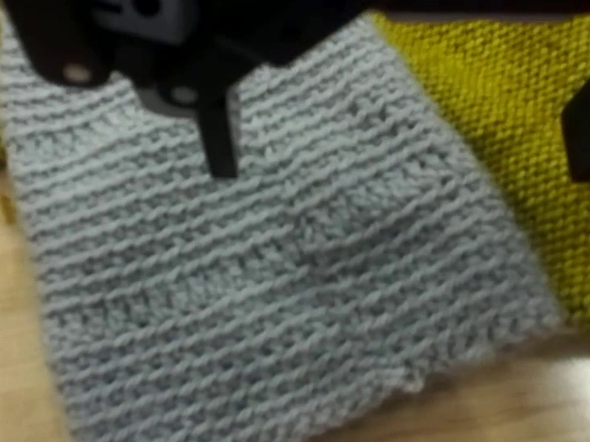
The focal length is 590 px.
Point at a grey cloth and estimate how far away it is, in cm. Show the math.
Location: (265, 298)
Edge pixels: (36, 274), (463, 144)
Apparent size = √((463 − 36)² + (274 − 144)²) = 446 px
Actual size ≈ 13.6 cm
Distance = focal length × actual size / apparent size = 590 × 13.6 / 446 = 18.0 cm
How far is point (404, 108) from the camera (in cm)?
18.8
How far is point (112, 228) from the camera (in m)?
0.18
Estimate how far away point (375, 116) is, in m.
0.19
